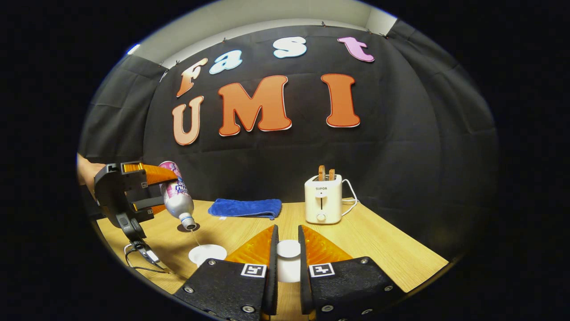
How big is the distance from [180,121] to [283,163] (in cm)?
73.6

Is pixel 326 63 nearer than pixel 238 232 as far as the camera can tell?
No

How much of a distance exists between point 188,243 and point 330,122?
75.0 cm

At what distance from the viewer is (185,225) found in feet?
0.637

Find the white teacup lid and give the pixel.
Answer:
(288, 248)

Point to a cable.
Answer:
[146, 269]

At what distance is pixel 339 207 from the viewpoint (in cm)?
40.7

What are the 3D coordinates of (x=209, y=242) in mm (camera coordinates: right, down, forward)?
(-234, 272, 330)

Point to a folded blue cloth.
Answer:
[246, 208]

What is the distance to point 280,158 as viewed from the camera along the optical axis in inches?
25.52

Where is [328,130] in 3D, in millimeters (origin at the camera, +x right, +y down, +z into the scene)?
(187, -168, 588)

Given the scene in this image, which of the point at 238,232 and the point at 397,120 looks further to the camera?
the point at 397,120

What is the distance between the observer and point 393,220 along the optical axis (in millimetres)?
493

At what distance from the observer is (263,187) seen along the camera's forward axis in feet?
2.249

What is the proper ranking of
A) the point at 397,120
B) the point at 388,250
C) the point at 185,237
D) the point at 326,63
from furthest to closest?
the point at 326,63
the point at 397,120
the point at 185,237
the point at 388,250

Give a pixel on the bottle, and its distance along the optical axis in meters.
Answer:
[177,196], 0.215 meters

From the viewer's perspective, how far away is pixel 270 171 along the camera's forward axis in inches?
26.19

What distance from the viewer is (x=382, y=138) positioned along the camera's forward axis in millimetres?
531

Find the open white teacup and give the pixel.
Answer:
(207, 254)

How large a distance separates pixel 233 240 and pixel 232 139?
52.0cm

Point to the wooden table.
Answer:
(378, 249)

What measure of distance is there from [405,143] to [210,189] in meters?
1.020

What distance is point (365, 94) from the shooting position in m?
0.511
